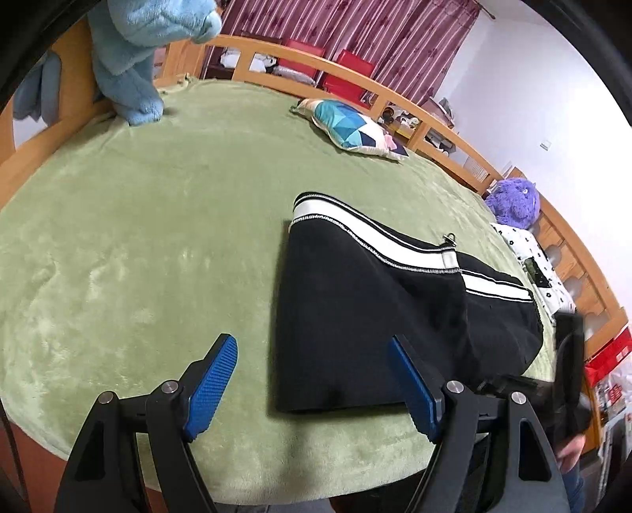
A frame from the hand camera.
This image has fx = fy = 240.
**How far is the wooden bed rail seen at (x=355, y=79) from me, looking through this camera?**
The z-distance from the camera to the wooden bed rail seen at (x=355, y=79) is 81.7 cm.

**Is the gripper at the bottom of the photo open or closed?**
The gripper is open.

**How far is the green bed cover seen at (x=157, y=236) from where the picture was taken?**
The distance from the camera to the green bed cover seen at (x=157, y=236) is 22.1 cm.

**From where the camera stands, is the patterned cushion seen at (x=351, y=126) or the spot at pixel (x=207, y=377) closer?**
Measured from the camera, the closer of the patterned cushion seen at (x=351, y=126) and the spot at pixel (x=207, y=377) is the spot at pixel (x=207, y=377).

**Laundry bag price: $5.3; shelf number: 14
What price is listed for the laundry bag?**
The laundry bag is listed at $5.3.

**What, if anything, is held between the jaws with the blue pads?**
Nothing visible

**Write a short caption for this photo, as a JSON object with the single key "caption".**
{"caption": "A folded black garment with white stripes lies on a green bed in front of a gripper"}

